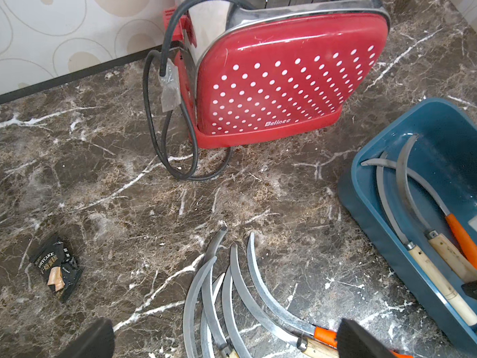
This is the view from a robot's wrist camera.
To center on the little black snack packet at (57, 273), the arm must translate left.
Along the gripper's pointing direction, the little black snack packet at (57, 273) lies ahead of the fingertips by 177 mm.
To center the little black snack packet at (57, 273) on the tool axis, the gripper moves 234 mm to the left and 135 mm down.
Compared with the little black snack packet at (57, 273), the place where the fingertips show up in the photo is lower.
